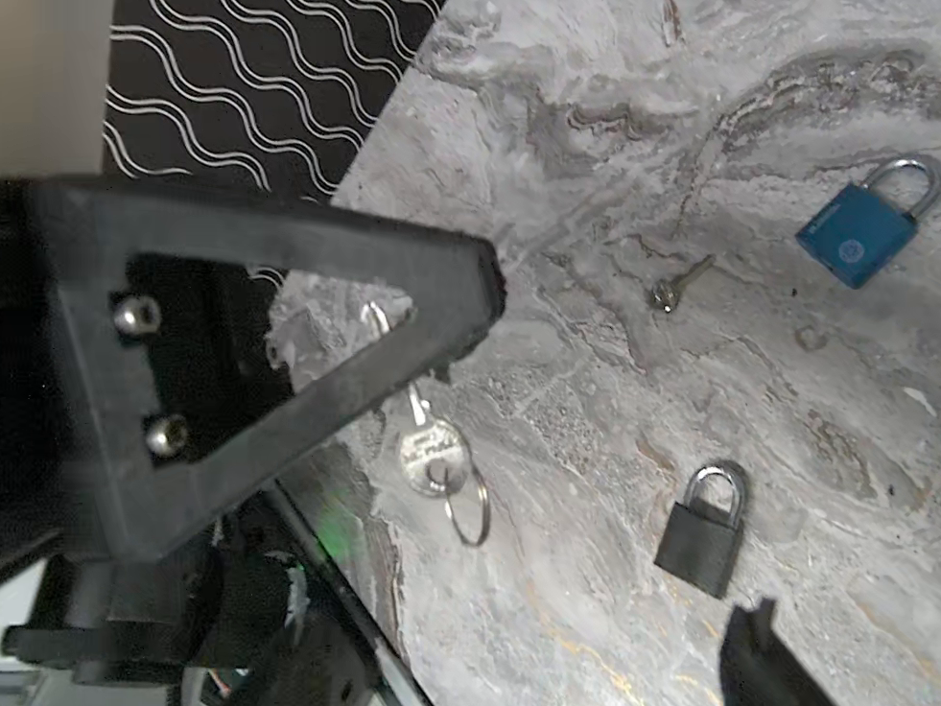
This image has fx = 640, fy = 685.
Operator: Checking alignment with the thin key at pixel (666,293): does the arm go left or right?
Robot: right
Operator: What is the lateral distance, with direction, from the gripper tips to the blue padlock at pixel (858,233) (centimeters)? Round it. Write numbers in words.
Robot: right by sixteen centimetres
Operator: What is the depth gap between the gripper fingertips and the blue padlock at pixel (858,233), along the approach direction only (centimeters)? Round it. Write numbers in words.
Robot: twenty-one centimetres
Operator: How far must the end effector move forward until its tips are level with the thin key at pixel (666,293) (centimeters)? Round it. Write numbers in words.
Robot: twenty-five centimetres
